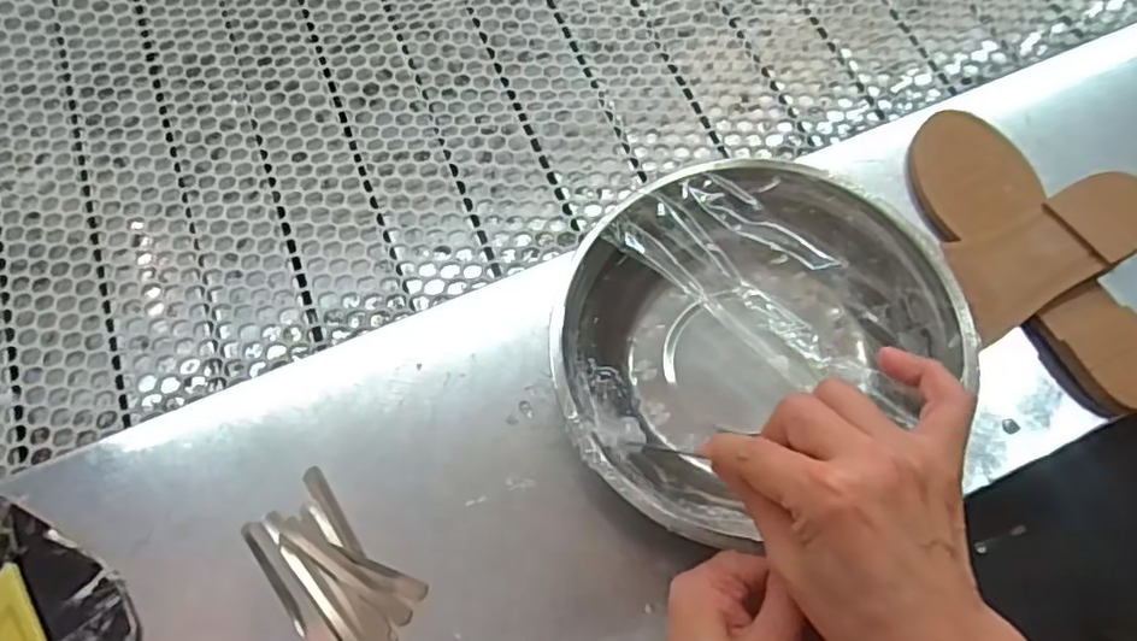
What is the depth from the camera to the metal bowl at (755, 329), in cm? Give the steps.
Opposite edges: (588, 466), (919, 230)
True span across the view ≈ 23.6 cm
Span in the image = √((919 − 588)² + (466 − 230)²) = 407 px
Focal length ≈ 700 px
Distance = focal length × true span / span in the image = 700 × 23.6 / 407 = 40.6 cm
